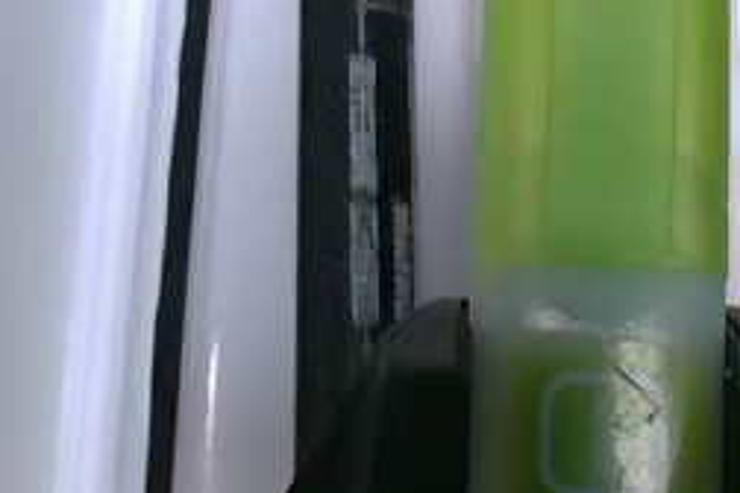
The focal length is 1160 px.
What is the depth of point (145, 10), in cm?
18.0
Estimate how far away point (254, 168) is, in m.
0.183
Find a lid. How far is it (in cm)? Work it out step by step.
Location: (609, 33)
Endpoints: (482, 102), (725, 109)
Apparent span = √((725 - 482)² + (109 - 102)²) = 243 px
Actual span ≈ 2.2 cm
Distance from the camera = focal length · actual span / apparent span = 1160 · 2.2 / 243 = 10.5 cm
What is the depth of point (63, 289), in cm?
16.6
